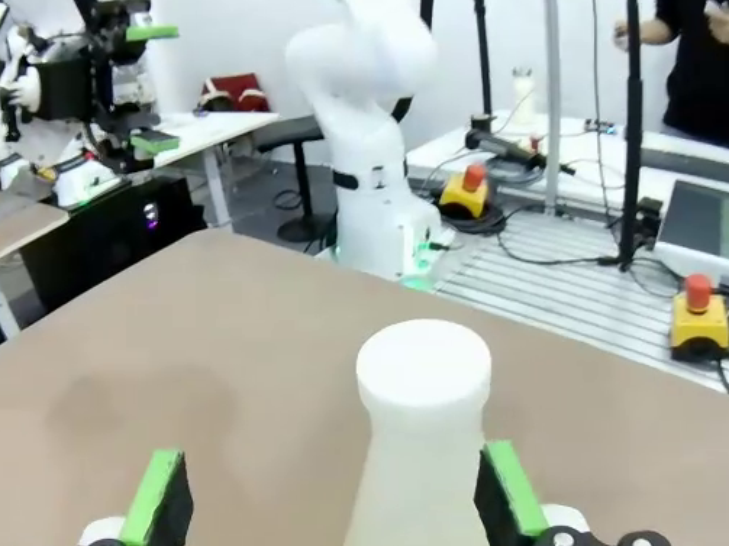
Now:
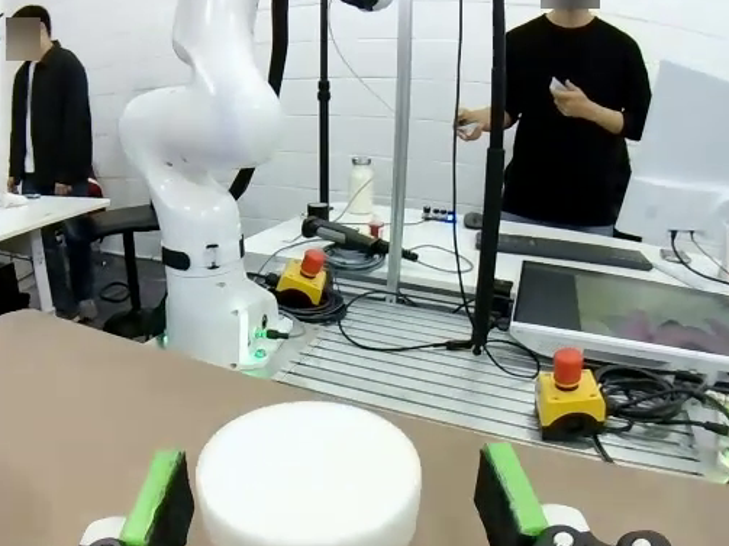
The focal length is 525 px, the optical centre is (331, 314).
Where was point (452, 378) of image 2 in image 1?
[599, 294]
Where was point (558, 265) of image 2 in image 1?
[708, 187]
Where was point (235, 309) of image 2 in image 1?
[400, 224]
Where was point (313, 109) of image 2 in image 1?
[472, 21]
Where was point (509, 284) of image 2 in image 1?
[659, 203]
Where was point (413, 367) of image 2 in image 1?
[565, 280]
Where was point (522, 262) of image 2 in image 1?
[675, 181]
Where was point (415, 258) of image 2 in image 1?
[572, 173]
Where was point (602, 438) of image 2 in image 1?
[725, 363]
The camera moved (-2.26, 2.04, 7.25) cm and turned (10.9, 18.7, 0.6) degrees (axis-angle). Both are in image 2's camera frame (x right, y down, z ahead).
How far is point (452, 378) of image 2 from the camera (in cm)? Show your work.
Same point in image 1: (599, 294)
Lens distortion: too large to triangulate
Depth ≈ 73.6 cm
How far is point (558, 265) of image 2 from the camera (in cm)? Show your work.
Same point in image 1: (708, 187)
Lens distortion: too large to triangulate
Depth ≈ 102.8 cm
